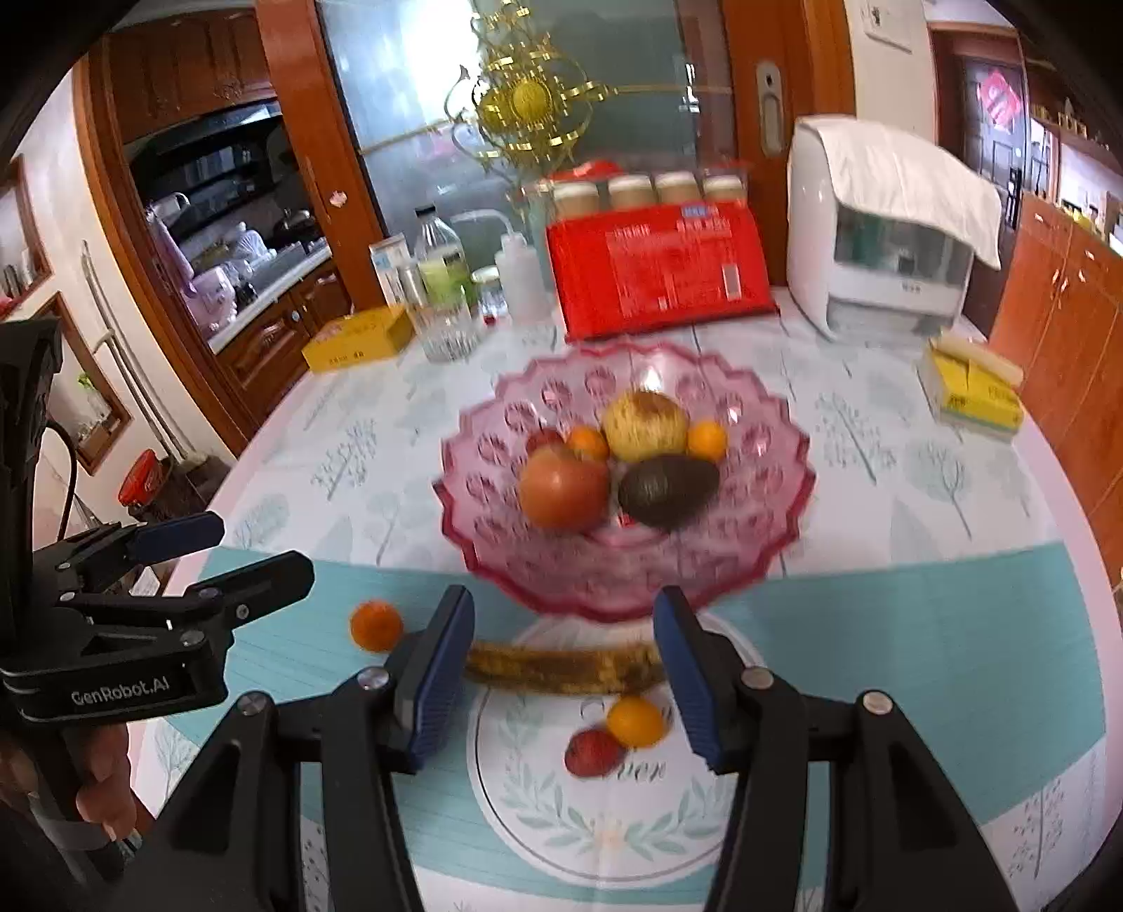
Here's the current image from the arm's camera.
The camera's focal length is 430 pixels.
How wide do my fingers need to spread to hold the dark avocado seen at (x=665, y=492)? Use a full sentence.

The dark avocado seen at (x=665, y=492) is roughly 6.5cm across.

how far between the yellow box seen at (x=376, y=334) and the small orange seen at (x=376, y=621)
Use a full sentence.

Taking depth into account, the yellow box seen at (x=376, y=334) and the small orange seen at (x=376, y=621) are 46.4cm apart.

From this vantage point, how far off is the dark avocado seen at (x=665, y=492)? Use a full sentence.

The z-distance from the camera to the dark avocado seen at (x=665, y=492) is 29.4cm.

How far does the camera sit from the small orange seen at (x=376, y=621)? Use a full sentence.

From the lens, the small orange seen at (x=376, y=621) is about 27.6cm away.

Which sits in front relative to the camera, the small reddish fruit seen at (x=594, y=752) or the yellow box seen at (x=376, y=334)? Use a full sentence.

Looking at the small reddish fruit seen at (x=594, y=752) and the yellow box seen at (x=376, y=334), the camera sits closer to the small reddish fruit.

